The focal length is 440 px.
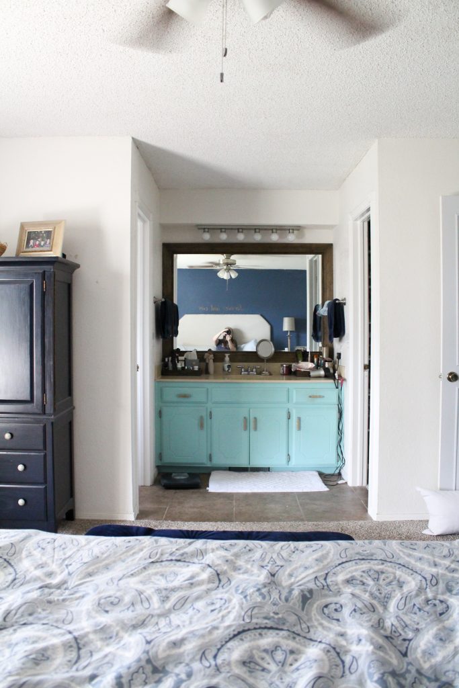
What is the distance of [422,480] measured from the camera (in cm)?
299

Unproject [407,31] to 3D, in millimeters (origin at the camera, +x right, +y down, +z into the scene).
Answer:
(758, -1331, 1869)

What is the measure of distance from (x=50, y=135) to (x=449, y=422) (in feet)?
10.7

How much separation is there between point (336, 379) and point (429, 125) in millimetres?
2081

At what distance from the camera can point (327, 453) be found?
154 inches

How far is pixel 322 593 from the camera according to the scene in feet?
3.73

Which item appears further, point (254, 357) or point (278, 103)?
point (254, 357)

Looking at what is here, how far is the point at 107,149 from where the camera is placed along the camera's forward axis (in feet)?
9.69

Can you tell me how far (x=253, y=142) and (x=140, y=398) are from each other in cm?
216

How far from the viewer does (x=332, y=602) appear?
1102mm

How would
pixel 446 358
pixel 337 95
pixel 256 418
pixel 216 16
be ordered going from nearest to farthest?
pixel 216 16 < pixel 337 95 < pixel 446 358 < pixel 256 418

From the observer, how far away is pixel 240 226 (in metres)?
4.21

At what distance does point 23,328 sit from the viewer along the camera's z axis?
2641 mm

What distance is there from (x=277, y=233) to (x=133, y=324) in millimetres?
1912

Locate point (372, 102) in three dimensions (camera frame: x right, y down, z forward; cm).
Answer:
(81, -137, 248)

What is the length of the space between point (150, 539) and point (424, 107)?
2664 millimetres

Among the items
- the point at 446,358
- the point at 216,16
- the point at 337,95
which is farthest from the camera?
the point at 446,358

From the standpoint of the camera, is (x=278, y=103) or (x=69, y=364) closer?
(x=278, y=103)

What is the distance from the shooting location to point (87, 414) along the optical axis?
2.99 meters

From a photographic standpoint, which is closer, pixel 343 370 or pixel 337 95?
pixel 337 95

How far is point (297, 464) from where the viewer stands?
12.9ft

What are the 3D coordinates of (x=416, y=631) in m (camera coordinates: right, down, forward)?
(0.43, 0.66, 1.00)

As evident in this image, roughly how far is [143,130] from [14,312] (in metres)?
1.42
